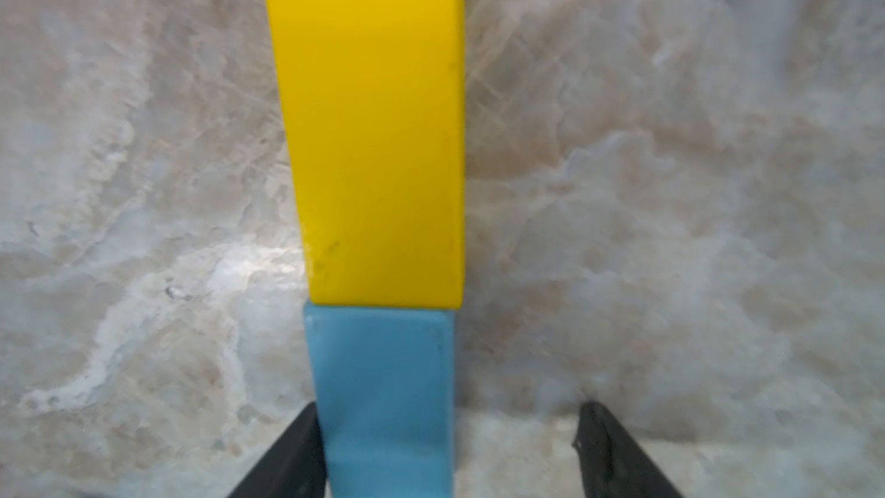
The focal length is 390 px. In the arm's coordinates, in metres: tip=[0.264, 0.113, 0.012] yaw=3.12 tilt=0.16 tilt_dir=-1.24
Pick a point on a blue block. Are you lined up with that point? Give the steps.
Blue block: pixel (382, 398)
Spot straight below the gripper: (463, 425)
Offset right in the image: about -0.016 m
Offset up in the image: about 0.017 m
Image right, in the arm's axes = (cos(yaw), sin(yaw)) = (cos(3.12), sin(3.12)) = (-1.000, 0.022)
Image up, in the arm's axes = (-sin(yaw), cos(yaw)) = (-0.022, -1.000)
Move = offset right * image right + offset up * image up = -0.016 * (-1.000, 0.022) + 0.017 * (-0.022, -1.000) = (0.016, -0.017) m
New position = tip + move = (0.264, 0.113) + (0.016, -0.017) = (0.280, 0.096) m
Distance to move = sqrt(0.016^2 + (-0.017)^2) = 0.023 m
Lined up (within 0.02 m)? 0.023 >= 0.02, so no
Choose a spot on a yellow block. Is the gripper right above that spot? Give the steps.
Yellow block: pixel (374, 105)
Spot straight below the gripper: (463, 425)
Offset right in the image: about -0.015 m
Offset up in the image: about 0.072 m
Image right, in the arm's axes = (cos(yaw), sin(yaw)) = (cos(3.12), sin(3.12)) = (-1.000, 0.022)
Image up, in the arm's axes = (-sin(yaw), cos(yaw)) = (-0.022, -1.000)
Move = offset right * image right + offset up * image up = -0.015 * (-1.000, 0.022) + 0.072 * (-0.022, -1.000) = (0.013, -0.072) m
New position = tip + move = (0.264, 0.113) + (0.013, -0.072) = (0.277, 0.041) m
Distance to move = sqrt(0.013^2 + (-0.072)^2) = 0.073 m
Lined up (within 0.02 m)? 0.073 >= 0.02, so no
